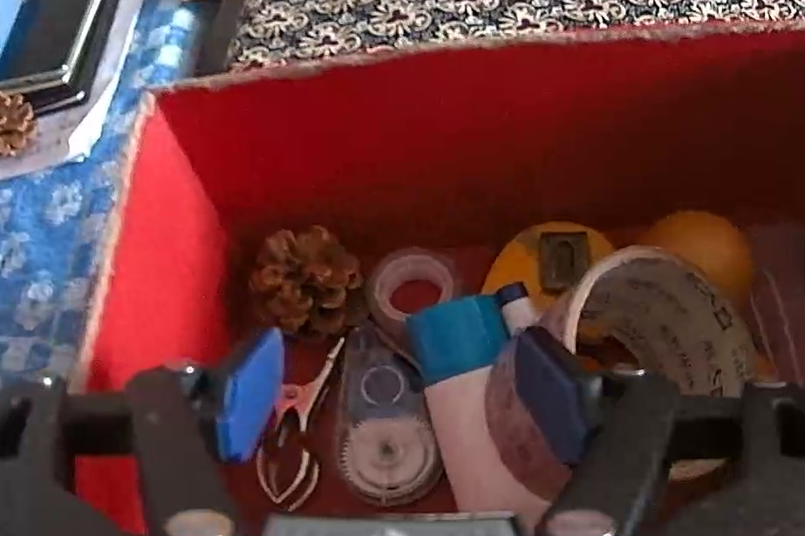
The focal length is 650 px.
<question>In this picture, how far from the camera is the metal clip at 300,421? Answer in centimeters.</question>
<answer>Its depth is about 25.7 centimeters.</answer>
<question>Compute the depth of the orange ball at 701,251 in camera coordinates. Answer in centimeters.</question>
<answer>The depth is 23.4 centimeters.</answer>
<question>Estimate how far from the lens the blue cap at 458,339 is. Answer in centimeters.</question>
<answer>It's about 24.8 centimeters away.</answer>
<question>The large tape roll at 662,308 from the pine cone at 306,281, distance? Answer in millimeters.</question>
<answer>Around 145 millimeters, point to point.</answer>
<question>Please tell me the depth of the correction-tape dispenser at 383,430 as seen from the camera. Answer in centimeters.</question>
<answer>About 25.3 centimeters.</answer>
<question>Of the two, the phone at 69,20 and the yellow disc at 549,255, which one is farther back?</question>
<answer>The phone, I'd say.</answer>
